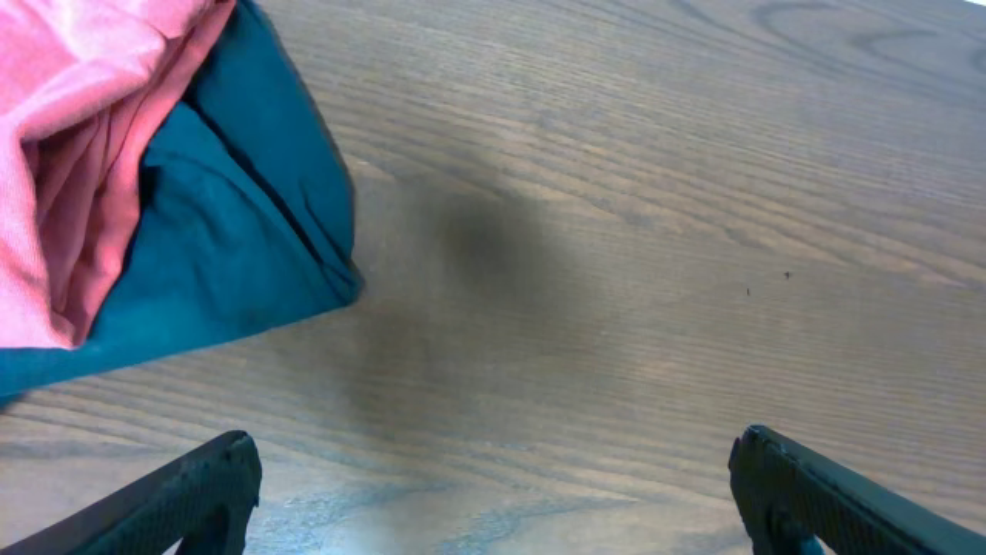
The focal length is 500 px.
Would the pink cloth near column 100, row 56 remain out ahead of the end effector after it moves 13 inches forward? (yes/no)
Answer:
No
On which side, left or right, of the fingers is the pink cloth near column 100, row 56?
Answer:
Left
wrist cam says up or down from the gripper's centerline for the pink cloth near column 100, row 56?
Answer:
Up
